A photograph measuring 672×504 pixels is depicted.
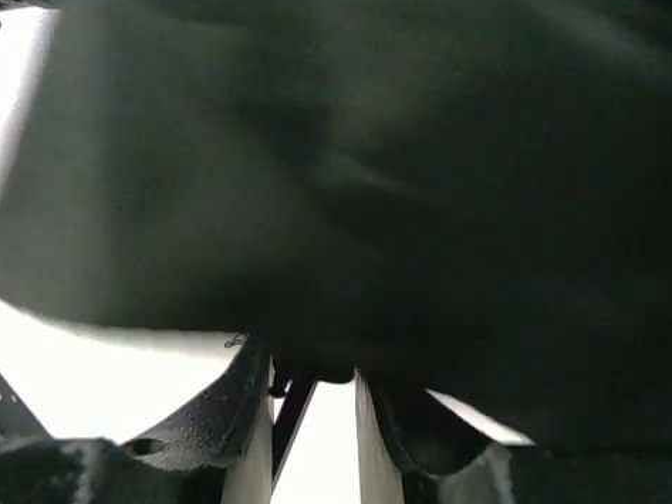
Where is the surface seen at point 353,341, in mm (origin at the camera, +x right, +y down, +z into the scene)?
(3, 16, 98)

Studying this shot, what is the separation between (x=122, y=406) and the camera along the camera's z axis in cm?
50.2

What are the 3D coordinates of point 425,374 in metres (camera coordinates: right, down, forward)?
(0.016, 0.022, 0.098)

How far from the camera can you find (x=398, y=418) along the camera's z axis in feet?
0.294

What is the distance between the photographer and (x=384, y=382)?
0.344 ft

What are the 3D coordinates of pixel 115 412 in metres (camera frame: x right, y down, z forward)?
(-0.204, 0.148, 0.499)

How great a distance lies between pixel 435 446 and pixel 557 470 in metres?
0.046

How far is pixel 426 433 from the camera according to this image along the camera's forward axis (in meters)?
0.082

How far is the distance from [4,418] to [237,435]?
545 mm

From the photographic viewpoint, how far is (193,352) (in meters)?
0.532

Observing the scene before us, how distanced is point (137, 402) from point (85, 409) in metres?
0.050

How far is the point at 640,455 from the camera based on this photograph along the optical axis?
0.112 ft

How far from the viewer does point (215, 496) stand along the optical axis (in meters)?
0.060

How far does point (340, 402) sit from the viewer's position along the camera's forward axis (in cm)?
47.8

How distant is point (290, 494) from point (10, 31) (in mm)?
587

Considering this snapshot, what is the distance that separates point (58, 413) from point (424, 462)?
0.528m

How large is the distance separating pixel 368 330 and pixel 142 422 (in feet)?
1.485

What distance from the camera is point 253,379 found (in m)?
0.108
